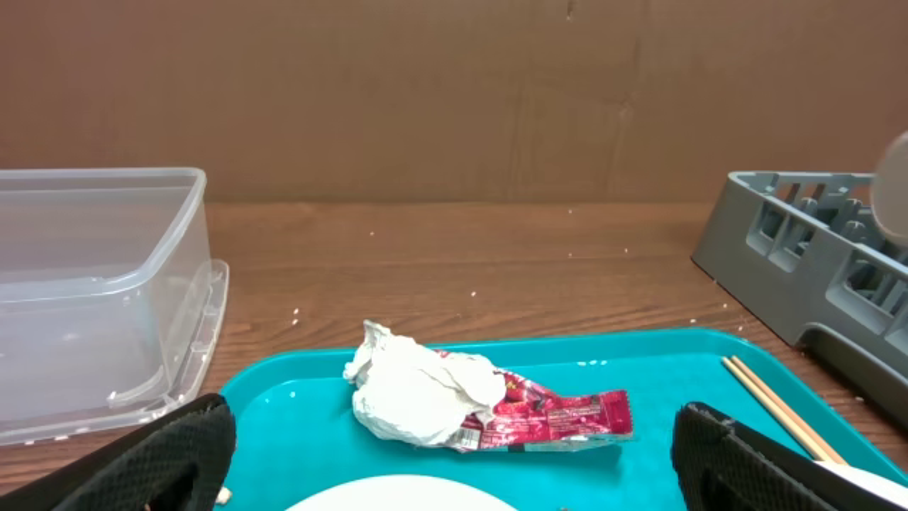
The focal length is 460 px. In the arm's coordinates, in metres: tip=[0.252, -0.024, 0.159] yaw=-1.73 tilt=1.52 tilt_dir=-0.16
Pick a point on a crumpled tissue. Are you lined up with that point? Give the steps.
Crumpled tissue: at (419, 391)
Spot straight below the gripper: below the image
Offset right in the image ≈ -0.011 m
Offset up in the image ≈ 0.133 m
Image right, in the arm's axes = (cos(yaw), sin(yaw)) = (cos(-1.73), sin(-1.73)) = (-0.159, -0.987)
Image up, in the arm's axes = (-sin(yaw), cos(yaw)) = (0.987, -0.159)
Move = offset right × image right + offset up × image up = -0.011 × (-0.159, -0.987) + 0.133 × (0.987, -0.159) = (0.133, -0.010) m
Target = tip + move = (0.252, -0.024) + (0.133, -0.010) = (0.385, -0.034) m
Distance to move = √(0.133² + (-0.010)²) = 0.133 m
Lined up (within 0.02 m)? 0.133 ≥ 0.02, so no
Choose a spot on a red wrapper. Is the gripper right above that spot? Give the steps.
Red wrapper: at (561, 416)
Spot straight below the gripper: below the image
Offset right in the image ≈ 0.075 m
Offset up in the image ≈ 0.132 m
Image right, in the arm's axes = (cos(yaw), sin(yaw)) = (cos(-1.73), sin(-1.73)) = (-0.159, -0.987)
Image up, in the arm's axes = (-sin(yaw), cos(yaw)) = (0.987, -0.159)
Move = offset right × image right + offset up × image up = 0.075 × (-0.159, -0.987) + 0.132 × (0.987, -0.159) = (0.118, -0.095) m
Target = tip + move = (0.252, -0.024) + (0.118, -0.095) = (0.370, -0.119) m
Distance to move = √(0.118² + (-0.095)²) = 0.151 m
Lined up (within 0.02 m)? 0.151 ≥ 0.02, so no
